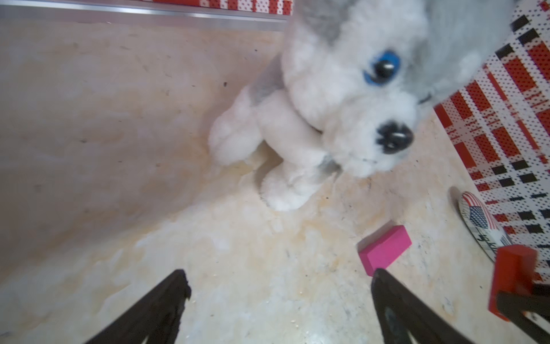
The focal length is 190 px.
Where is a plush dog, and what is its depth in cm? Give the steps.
Position in the image: (373, 60)
Edges: (291, 17), (417, 125)
Size in the image = sqrt((417 - 291)**2 + (125 - 17)**2) = 166 px
Real size ~ 8.1 cm
Distance = focal length * real size / size in the image = 190 * 8.1 / 166 = 9.3 cm
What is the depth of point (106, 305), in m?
0.15
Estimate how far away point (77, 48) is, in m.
0.20
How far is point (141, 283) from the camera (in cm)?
16.5
